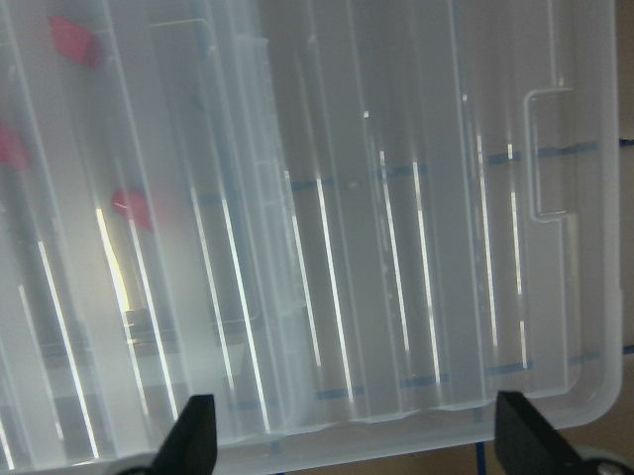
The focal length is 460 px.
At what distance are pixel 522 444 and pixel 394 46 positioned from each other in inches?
9.64

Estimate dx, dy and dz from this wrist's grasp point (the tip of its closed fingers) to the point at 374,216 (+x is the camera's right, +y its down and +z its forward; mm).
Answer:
(24, -72, 152)

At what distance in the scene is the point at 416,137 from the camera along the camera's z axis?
0.30m

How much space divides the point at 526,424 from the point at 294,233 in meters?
0.21

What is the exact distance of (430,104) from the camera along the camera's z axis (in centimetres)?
29.9

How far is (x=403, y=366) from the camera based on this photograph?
332 mm

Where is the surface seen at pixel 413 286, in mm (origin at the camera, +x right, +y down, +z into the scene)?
(64, 37, 321)

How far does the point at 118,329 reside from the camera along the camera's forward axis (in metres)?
0.32

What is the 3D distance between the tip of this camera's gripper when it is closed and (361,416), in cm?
19.2

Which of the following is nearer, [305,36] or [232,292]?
[305,36]

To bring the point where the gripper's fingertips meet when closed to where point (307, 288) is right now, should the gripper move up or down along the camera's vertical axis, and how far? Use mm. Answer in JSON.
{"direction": "up", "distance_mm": 22}

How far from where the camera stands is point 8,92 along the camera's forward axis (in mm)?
287

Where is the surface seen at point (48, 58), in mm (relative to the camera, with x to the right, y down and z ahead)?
(-172, -110, 285)

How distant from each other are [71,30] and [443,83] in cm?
23.7

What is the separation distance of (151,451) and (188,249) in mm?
155

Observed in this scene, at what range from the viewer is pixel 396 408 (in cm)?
33.6

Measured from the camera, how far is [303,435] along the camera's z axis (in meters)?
0.34

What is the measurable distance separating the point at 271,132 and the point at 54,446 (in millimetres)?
277

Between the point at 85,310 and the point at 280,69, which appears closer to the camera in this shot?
the point at 280,69

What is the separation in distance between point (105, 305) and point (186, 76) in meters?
0.16

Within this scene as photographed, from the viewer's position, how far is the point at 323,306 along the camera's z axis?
1.059 ft

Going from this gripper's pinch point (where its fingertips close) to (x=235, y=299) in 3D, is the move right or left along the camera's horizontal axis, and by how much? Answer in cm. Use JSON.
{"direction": "left", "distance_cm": 7.2}

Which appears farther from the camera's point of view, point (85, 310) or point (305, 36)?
point (85, 310)

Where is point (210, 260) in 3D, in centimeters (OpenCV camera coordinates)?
(-7.7, 1.8, 31.4)

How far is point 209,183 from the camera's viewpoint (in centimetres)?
30.4
